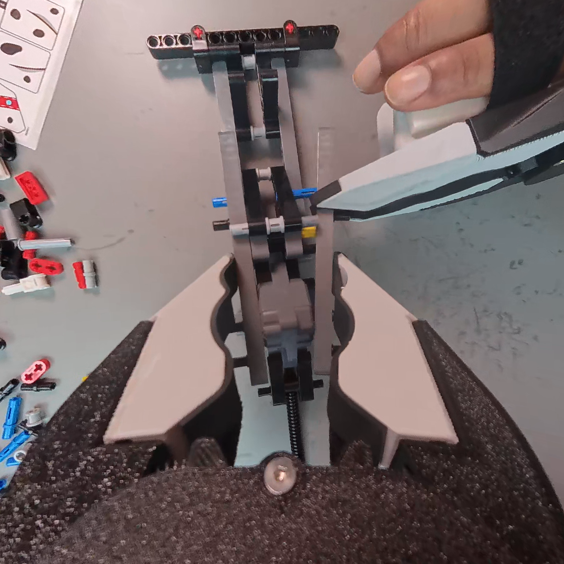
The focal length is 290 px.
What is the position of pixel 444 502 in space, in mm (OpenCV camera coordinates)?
(27, 37, 47)

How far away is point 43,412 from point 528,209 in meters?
0.331

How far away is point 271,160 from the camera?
6.86 inches

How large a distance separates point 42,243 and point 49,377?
0.259 ft

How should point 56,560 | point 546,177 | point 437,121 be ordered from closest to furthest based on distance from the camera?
point 56,560 → point 437,121 → point 546,177

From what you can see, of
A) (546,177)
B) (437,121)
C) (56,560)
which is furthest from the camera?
(546,177)

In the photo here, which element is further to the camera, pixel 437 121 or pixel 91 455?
pixel 437 121

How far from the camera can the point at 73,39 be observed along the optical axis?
165 millimetres

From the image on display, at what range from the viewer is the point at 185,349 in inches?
3.26

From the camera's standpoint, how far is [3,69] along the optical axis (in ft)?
0.535

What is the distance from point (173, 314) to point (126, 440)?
42 mm

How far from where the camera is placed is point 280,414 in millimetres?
188

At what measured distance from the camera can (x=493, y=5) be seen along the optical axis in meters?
0.095

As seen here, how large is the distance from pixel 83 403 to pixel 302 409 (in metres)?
0.146

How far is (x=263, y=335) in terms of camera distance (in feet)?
0.412

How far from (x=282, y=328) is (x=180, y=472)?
0.247 ft

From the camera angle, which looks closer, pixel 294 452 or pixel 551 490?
pixel 551 490

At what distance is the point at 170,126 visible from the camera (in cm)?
17.2

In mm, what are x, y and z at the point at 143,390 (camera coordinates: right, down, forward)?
(-33, 27, 71)

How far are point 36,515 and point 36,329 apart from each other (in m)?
0.160

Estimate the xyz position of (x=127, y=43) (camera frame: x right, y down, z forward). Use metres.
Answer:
(-0.085, -0.131, 0.167)

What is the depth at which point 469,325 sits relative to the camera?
7.64 inches
